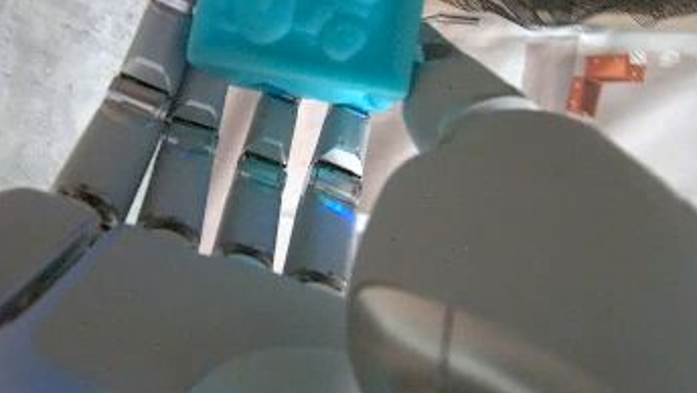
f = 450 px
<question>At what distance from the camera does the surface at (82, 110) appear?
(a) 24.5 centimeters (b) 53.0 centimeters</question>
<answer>b</answer>
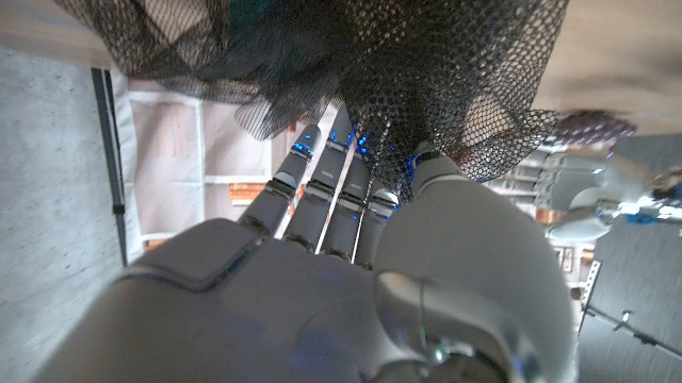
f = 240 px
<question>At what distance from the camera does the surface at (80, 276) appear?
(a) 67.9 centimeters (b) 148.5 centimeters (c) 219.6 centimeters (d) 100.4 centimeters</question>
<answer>a</answer>
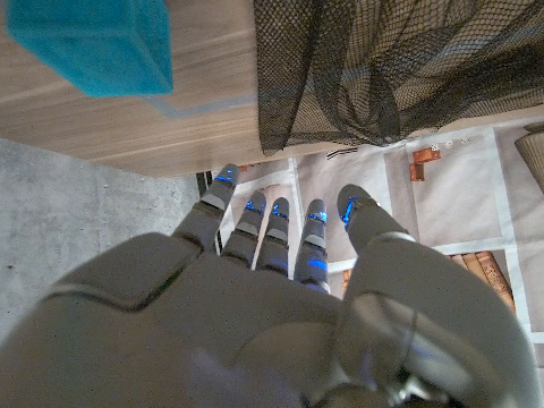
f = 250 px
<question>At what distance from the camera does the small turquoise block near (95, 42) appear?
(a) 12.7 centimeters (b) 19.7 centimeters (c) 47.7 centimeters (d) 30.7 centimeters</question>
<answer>a</answer>
